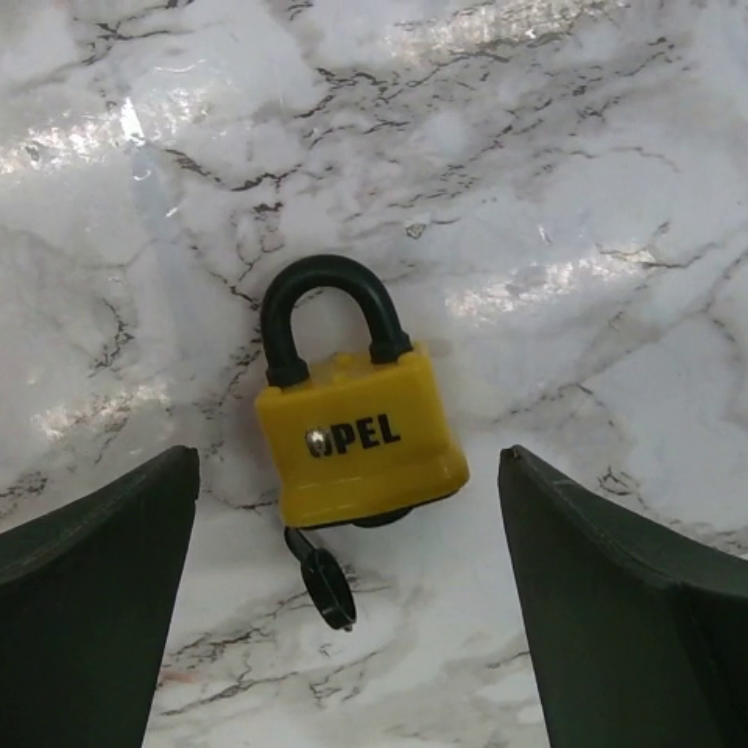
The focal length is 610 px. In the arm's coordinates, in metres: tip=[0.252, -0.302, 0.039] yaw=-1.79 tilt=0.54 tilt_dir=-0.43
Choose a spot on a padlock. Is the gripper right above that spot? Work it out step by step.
Padlock: pixel (363, 444)
Going straight down, the gripper lands at: (347, 458)
Error right in the image ≈ 0.003 m
Error up in the image ≈ 0.005 m
Image right, in the arm's axes = (cos(yaw), sin(yaw)) = (cos(-1.79), sin(-1.79)) = (-0.217, -0.976)
Image up, in the arm's axes = (-sin(yaw), cos(yaw)) = (0.976, -0.217)
Move = error right × image right + error up × image up = 0.003 × (-0.217, -0.976) + 0.005 × (0.976, -0.217) = (0.004, -0.004) m
Goal = tip + move = (0.252, -0.302) + (0.004, -0.004) = (0.256, -0.306) m
Distance to move = √(0.004² + (-0.004)²) = 0.006 m
Lined up (within 0.02 m)? 0.006 < 0.02, so yes
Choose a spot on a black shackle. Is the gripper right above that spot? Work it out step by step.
Black shackle: pixel (318, 271)
Going straight down, the gripper lands at: (347, 458)
Error right in the image ≈ -0.005 m
Error up in the image ≈ 0.043 m
Image right, in the arm's axes = (cos(yaw), sin(yaw)) = (cos(-1.79), sin(-1.79)) = (-0.217, -0.976)
Image up, in the arm's axes = (-sin(yaw), cos(yaw)) = (0.976, -0.217)
Move = error right × image right + error up × image up = -0.005 × (-0.217, -0.976) + 0.043 × (0.976, -0.217) = (0.043, -0.004) m
Goal = tip + move = (0.252, -0.302) + (0.043, -0.004) = (0.295, -0.306) m
Distance to move = √(0.043² + (-0.004)²) = 0.043 m
Lined up (within 0.02 m)? 0.043 ≥ 0.02, so no
